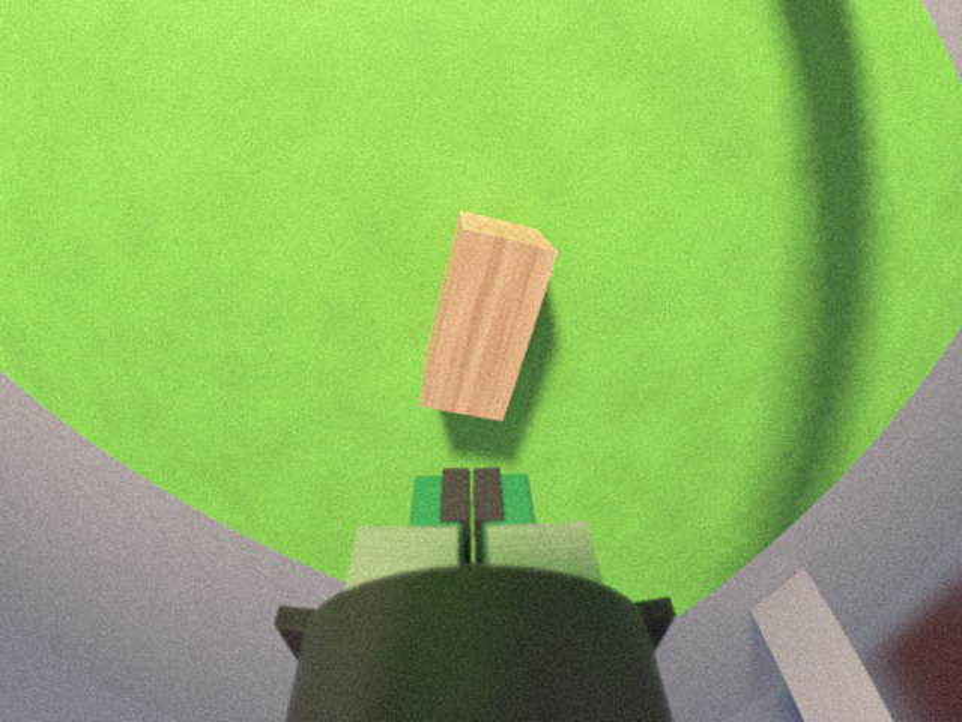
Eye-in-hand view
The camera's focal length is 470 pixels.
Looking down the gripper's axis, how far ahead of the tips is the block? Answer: 4.6 inches.
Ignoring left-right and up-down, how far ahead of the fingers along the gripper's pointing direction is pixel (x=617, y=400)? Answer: 6.8 inches.
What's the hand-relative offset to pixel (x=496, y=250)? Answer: 0.5 inches to the right, 1.7 inches up, 4.6 inches forward.
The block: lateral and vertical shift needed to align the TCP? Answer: 0.3 inches to the right, 0.4 inches up.
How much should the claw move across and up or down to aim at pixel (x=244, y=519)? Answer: 7.8 inches to the left, 7.5 inches down.
